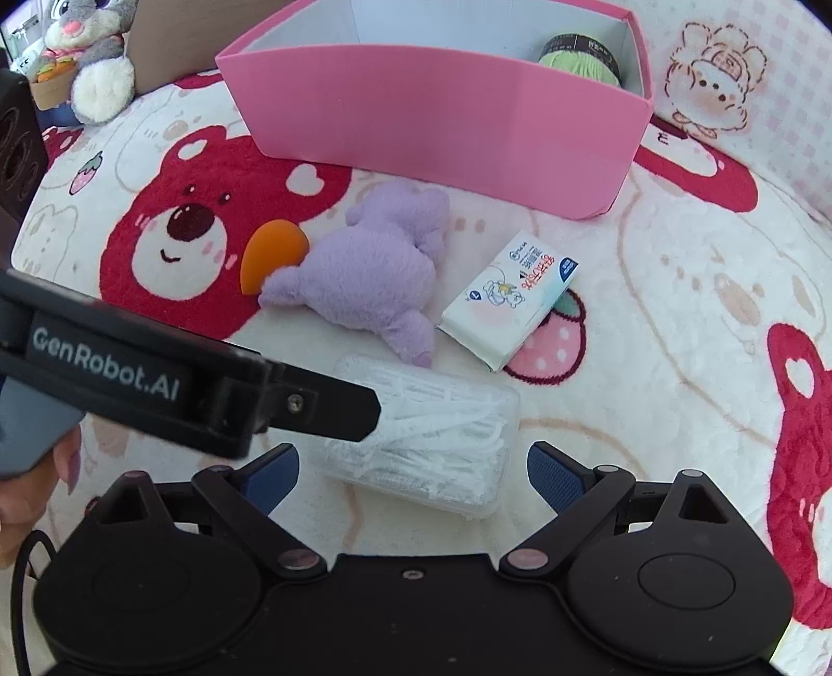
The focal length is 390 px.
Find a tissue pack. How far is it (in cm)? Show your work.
Location: (512, 299)
Endpoints: (480, 272), (541, 323)
Apparent size = √((541 − 480)² + (323 − 272)²) = 80 px
True size ≈ 4.4 cm
Depth = focal length × true size / apparent size = 390 × 4.4 / 80 = 21.5 cm
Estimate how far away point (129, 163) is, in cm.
32.7
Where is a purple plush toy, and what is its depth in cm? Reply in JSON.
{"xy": [375, 276], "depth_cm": 19.6}
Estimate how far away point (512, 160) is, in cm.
21.2
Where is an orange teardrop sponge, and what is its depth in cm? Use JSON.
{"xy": [271, 260], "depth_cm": 21.9}
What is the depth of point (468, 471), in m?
0.164
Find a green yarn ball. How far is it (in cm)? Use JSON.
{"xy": [577, 65], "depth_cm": 20.2}
